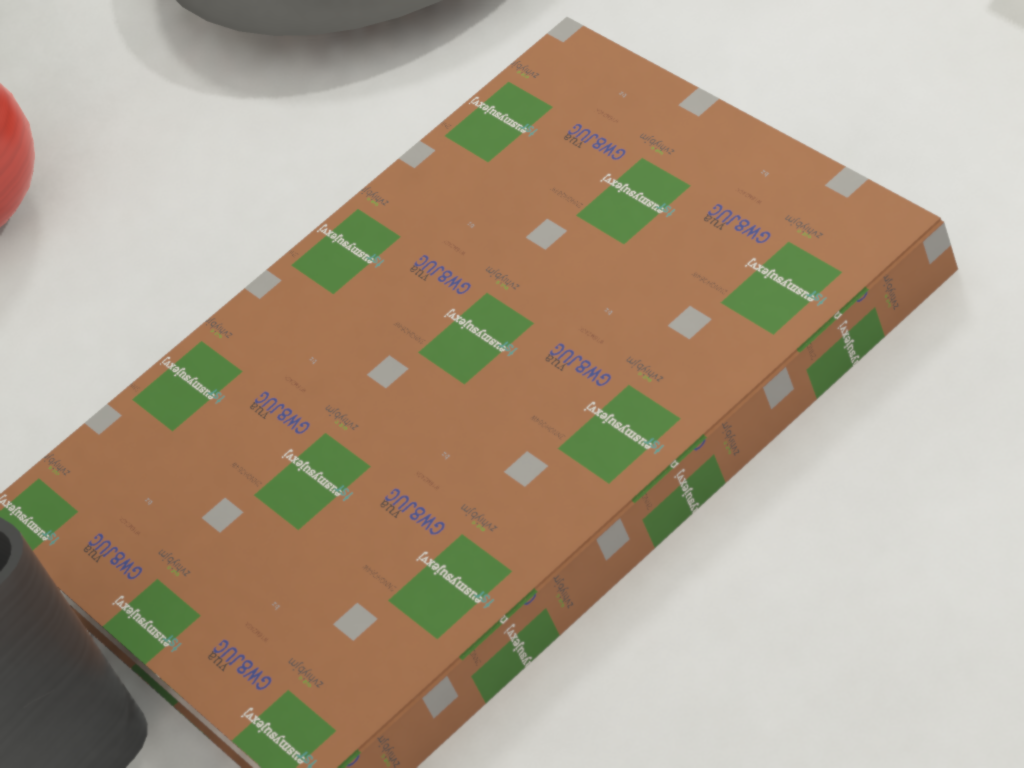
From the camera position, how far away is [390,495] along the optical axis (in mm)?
821

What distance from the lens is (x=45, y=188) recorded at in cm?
98.9

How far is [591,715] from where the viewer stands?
777 millimetres

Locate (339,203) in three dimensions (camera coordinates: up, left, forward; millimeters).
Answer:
(56, 53, 939)

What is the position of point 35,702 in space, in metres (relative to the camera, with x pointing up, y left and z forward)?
(-0.082, 0.122, 0.781)

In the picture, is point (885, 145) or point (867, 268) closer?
point (867, 268)

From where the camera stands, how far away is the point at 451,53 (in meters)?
0.970

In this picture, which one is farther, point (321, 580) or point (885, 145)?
point (885, 145)

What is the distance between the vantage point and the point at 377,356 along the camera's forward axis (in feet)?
2.817

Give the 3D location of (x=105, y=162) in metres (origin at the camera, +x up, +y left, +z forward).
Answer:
(0.072, 0.132, 0.988)

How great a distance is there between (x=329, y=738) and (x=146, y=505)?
11.0cm

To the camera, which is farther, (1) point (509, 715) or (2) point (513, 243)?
(2) point (513, 243)

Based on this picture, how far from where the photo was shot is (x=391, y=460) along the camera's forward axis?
83.0cm

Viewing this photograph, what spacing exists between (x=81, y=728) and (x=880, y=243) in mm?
250

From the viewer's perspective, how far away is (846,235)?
2.732ft

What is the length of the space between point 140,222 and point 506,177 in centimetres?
13.6

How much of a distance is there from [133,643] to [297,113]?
0.740 feet

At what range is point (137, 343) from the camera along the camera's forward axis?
3.035 ft

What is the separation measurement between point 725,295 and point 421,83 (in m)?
0.174

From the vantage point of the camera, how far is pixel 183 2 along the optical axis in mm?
1004

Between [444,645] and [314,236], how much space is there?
169mm
